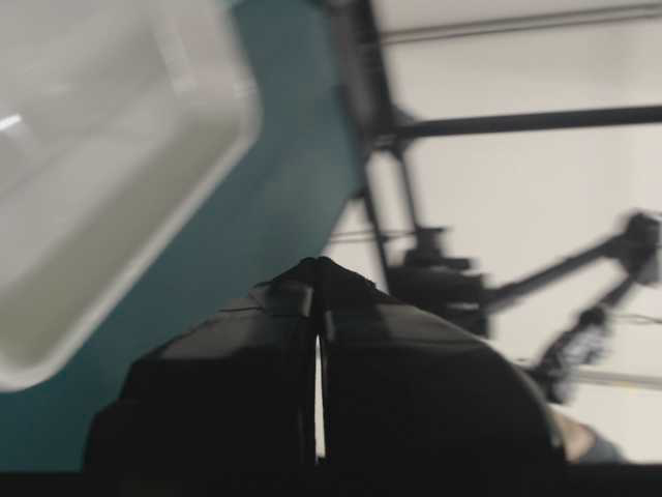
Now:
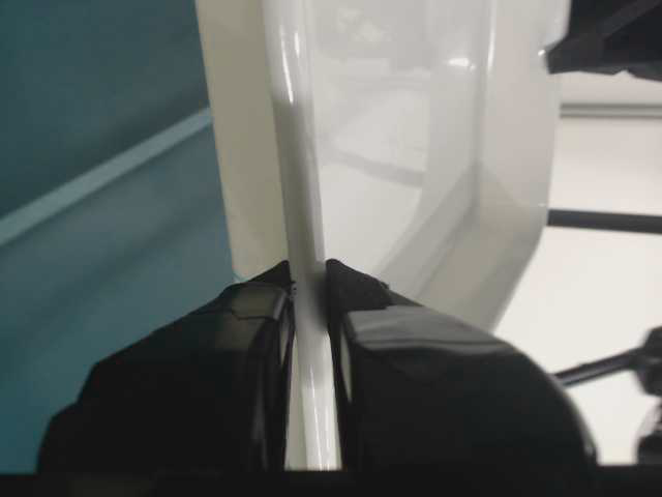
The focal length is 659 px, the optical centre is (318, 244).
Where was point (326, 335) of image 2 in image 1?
moved
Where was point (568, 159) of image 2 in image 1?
[522, 73]
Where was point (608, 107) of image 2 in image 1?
[557, 16]
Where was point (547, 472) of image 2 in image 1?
on the gripper
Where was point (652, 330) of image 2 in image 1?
[630, 217]
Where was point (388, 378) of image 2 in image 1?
on the gripper
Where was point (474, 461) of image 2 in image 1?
on the gripper
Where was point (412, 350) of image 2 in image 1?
on the gripper
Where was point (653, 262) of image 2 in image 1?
[612, 165]
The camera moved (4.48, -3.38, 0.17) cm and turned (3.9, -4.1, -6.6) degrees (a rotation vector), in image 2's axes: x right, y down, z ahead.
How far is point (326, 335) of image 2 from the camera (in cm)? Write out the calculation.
In image 1: it moved, so can't triangulate
Estimated depth: about 15.3 cm
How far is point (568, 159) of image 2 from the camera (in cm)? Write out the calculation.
In image 1: (522, 73)
Lens distortion: small
Without the rotation = (522, 73) rotated by (-3.9, 4.1, 6.6) degrees = (588, 144)
Shift in x = 588 - 568 = 20 px
Pixels from centre = 588 - 318 = 270 px
Depth = (focal length * move right - pixels from centre * move ahead) / shift = (659 * 4.48 - 270 * 0.17) / 20 = (2952.32 - 45.9) / 20 = 2906.42 / 20 = 145.3 cm
